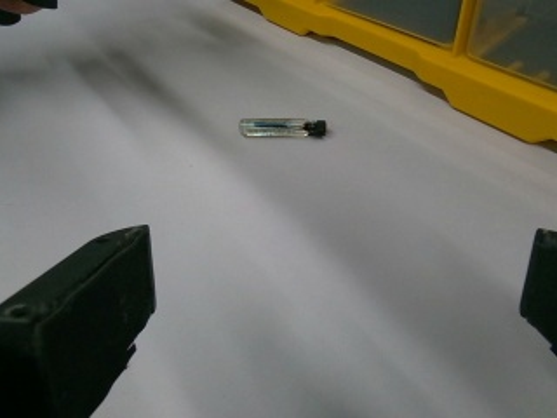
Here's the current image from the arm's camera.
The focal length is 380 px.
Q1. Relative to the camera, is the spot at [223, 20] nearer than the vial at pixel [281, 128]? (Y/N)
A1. N

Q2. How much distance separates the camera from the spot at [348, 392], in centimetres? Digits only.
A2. 13.3

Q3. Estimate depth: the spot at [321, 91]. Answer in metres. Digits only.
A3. 0.251

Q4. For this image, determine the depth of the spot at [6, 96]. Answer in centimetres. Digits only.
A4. 31.8

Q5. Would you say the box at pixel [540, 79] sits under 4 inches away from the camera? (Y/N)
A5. N

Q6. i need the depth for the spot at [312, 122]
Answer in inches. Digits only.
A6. 8.6

